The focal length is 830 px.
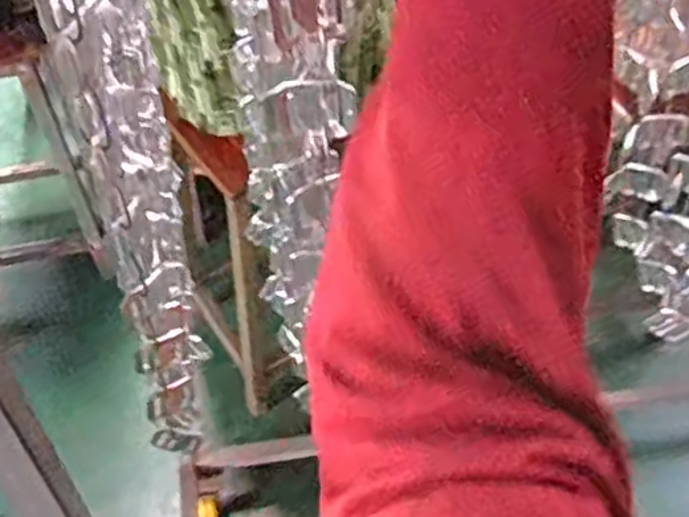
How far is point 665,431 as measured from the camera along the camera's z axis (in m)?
1.67

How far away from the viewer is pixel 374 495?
0.760ft

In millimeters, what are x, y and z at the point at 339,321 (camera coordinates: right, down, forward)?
(-2, 19, 246)

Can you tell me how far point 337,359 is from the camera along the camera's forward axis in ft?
0.82

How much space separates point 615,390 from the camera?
186.8cm

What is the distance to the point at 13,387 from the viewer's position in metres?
0.42

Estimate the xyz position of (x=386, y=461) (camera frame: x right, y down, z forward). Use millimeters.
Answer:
(11, 57, 233)

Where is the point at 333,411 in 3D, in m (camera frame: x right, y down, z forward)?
(-0.004, 0.046, 0.248)

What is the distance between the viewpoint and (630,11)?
26.49 inches

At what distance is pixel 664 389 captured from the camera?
186.8 centimetres

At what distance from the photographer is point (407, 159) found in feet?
0.76

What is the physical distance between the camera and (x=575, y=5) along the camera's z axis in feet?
0.72
